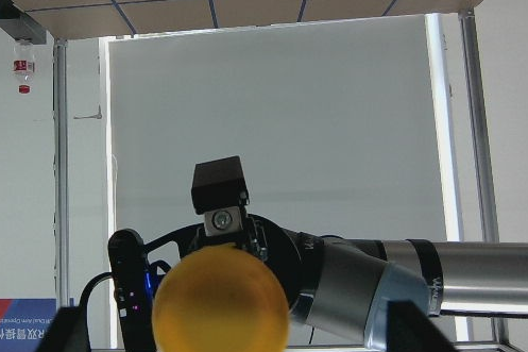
> How far sideways, vertically and forward or back is the cap at (221, 319) from the tool tip? A rough figure will do.
The cap at (221, 319) is 0.00m left, 0.04m down and 0.07m forward.
